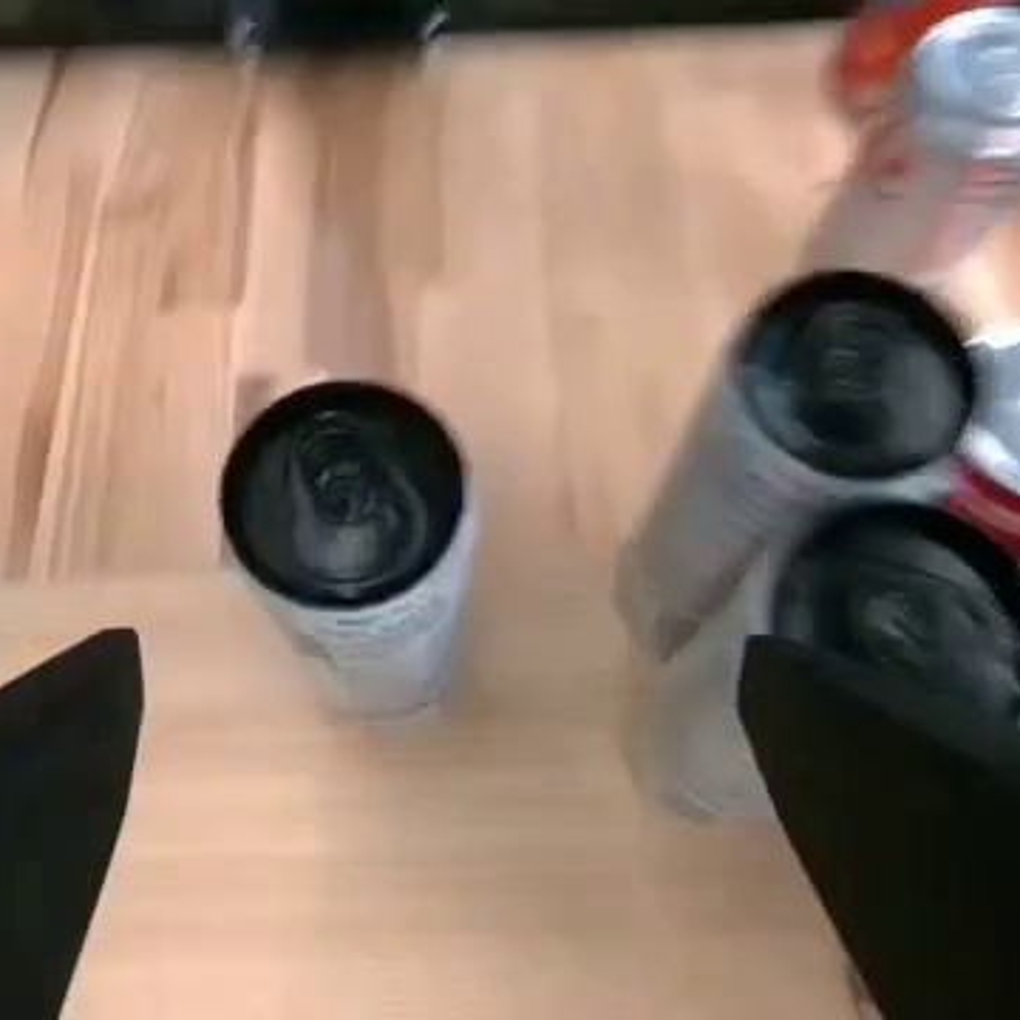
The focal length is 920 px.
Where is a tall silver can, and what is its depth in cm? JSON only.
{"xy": [978, 126], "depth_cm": 33.2}
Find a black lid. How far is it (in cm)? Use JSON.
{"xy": [854, 366], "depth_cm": 20.6}
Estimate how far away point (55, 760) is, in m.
0.081
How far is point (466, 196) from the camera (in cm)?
48.2
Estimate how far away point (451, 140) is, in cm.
49.7
